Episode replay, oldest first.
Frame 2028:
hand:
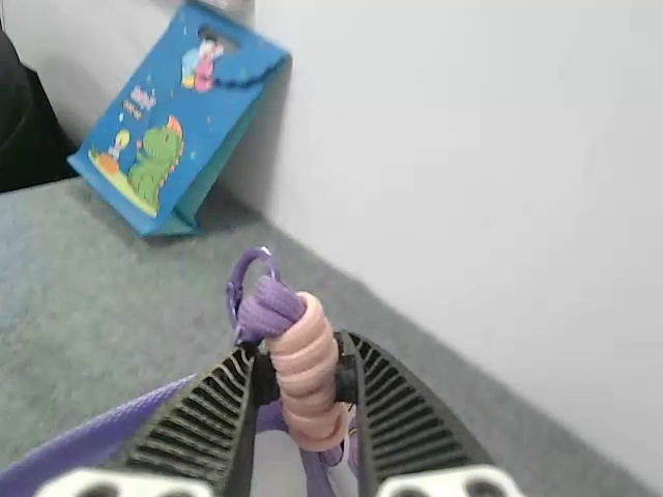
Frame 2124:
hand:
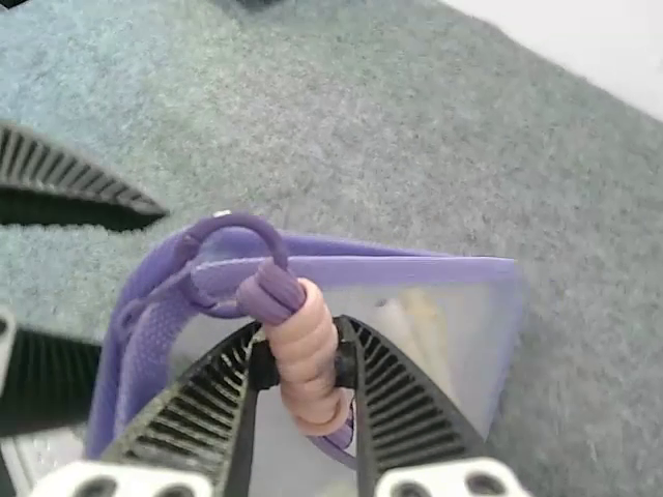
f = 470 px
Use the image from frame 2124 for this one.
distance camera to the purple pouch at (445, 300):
31.9 cm.
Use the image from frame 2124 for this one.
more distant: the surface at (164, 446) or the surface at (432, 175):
The surface at (432, 175).
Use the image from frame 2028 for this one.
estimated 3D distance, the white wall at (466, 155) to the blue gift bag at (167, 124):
36.3 cm.
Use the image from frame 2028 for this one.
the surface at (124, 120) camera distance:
60.4 cm.
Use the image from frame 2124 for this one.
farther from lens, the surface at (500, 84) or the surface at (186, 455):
The surface at (500, 84).
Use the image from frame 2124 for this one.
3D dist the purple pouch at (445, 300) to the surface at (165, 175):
24.6 cm.
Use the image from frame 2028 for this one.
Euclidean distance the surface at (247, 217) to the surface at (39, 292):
26.7 cm.
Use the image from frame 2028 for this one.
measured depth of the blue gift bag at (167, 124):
57.8 cm.
